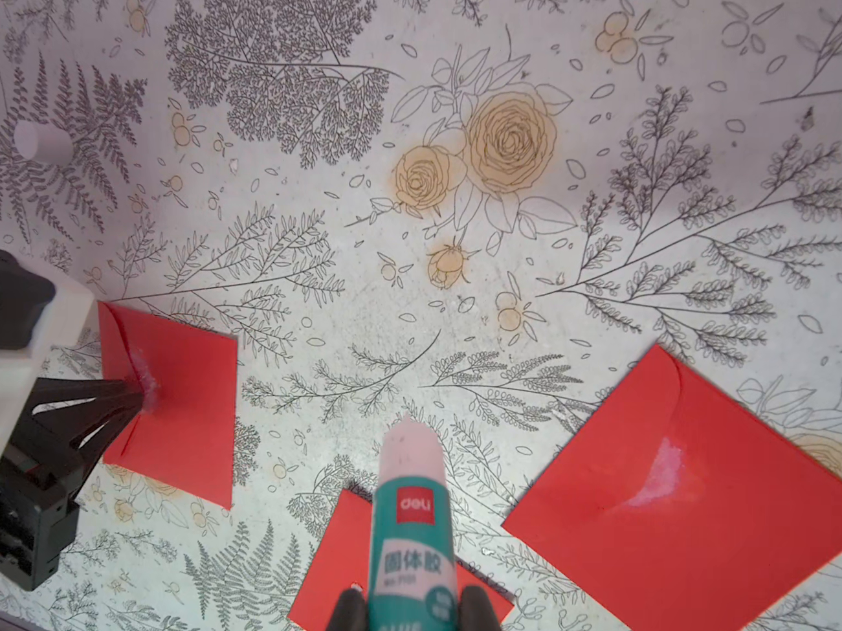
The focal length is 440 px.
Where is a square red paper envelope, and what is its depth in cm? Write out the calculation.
Position in the image: (682, 512)
Edge pixels: (616, 616), (768, 427)
Size in the image = sqrt((768 - 616)**2 + (616 - 427)**2) = 243 px
Physical size ~ 11.1 cm
Depth = focal length * physical size / size in the image = 440 * 11.1 / 243 = 20.1 cm
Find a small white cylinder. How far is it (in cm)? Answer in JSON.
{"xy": [43, 142], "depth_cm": 25.9}
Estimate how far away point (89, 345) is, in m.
0.30
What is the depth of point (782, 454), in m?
0.18
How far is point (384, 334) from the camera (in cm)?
23.2
